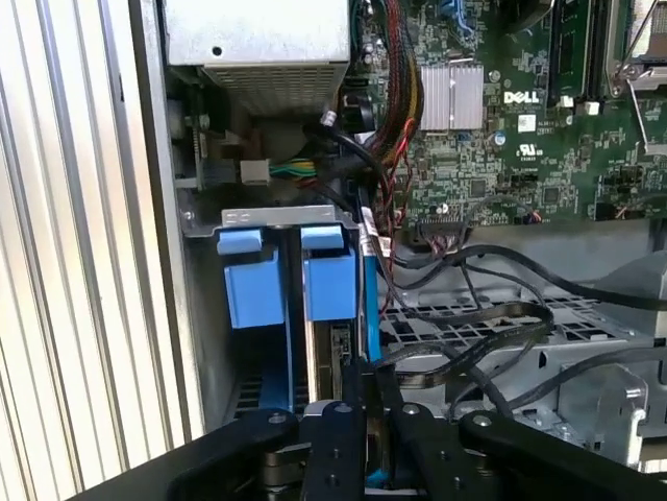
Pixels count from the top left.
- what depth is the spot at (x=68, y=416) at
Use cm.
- 32.5cm
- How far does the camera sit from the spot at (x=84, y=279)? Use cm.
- 30.7cm
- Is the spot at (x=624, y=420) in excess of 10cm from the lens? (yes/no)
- Yes
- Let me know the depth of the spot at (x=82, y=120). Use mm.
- 287mm
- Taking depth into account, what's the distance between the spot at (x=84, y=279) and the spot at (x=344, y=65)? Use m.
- 0.263m
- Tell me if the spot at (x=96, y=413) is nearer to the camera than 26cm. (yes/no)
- No
